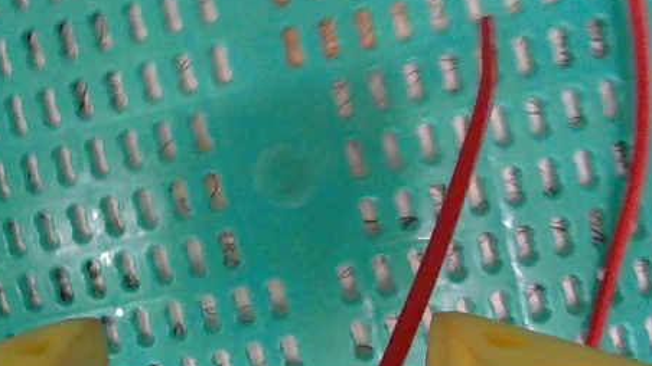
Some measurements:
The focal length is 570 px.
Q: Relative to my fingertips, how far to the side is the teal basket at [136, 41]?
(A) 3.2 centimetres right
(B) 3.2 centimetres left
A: (B)
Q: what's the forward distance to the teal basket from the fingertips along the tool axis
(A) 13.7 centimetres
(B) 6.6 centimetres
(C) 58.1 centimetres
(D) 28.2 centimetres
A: (B)
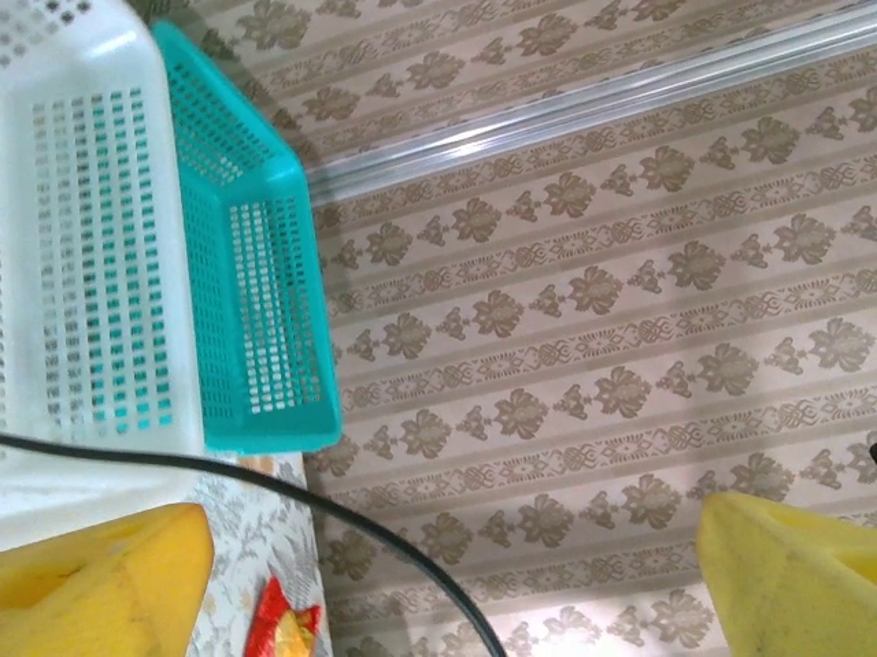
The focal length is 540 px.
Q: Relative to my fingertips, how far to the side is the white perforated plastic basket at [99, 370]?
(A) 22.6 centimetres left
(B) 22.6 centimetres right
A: (A)
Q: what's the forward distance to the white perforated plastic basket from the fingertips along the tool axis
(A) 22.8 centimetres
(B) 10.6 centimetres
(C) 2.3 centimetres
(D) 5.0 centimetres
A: (A)
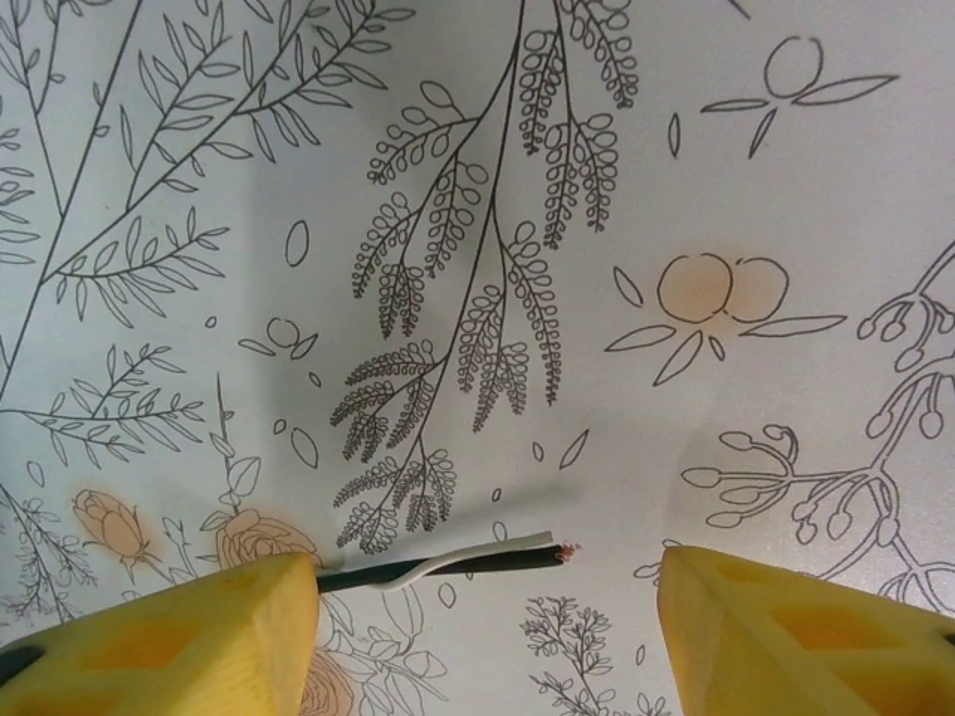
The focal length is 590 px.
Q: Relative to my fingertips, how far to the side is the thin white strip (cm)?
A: 0.9 centimetres right
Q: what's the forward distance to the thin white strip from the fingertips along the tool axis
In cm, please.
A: 1.4 centimetres
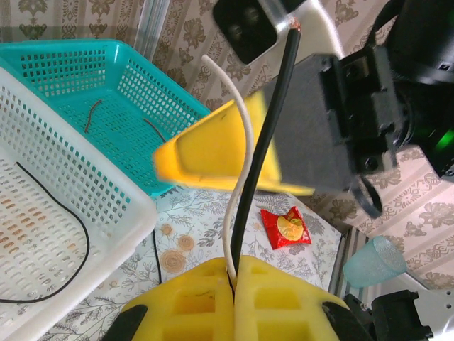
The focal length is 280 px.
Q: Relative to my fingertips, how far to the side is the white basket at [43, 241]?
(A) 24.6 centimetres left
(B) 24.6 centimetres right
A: (A)
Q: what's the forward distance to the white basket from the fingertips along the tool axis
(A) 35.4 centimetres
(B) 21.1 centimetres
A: (B)
